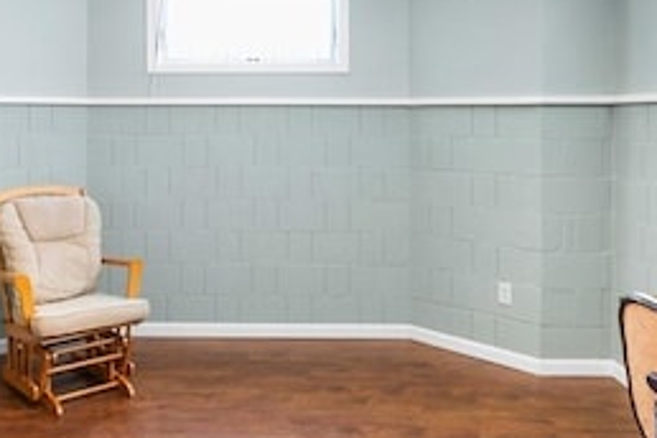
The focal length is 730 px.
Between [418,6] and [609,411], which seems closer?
[609,411]

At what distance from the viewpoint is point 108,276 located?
4.36 m

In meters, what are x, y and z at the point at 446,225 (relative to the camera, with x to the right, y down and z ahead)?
(0.66, 0.02, 4.36)

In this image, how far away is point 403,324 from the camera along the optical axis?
4562 millimetres

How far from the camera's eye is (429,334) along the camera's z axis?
14.7 feet

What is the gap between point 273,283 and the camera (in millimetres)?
4470

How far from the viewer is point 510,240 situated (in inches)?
162

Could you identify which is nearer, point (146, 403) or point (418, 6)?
point (146, 403)

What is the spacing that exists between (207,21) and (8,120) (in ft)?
4.33

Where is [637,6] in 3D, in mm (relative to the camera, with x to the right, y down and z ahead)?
(1493, -1056, 3698)

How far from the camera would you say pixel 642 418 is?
2.00 metres

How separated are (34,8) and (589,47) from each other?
3049 millimetres

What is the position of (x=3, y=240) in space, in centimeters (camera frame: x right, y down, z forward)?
(-158, 10, 342)

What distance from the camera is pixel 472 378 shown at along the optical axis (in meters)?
3.94

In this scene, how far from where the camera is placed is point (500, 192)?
4.13 m

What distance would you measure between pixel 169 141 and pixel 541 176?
2110 millimetres

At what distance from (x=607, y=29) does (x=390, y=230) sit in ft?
5.30

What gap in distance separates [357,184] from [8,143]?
2046 millimetres

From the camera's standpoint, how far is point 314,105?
14.4 feet

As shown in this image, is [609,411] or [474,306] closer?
[609,411]

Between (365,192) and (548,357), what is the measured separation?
134cm
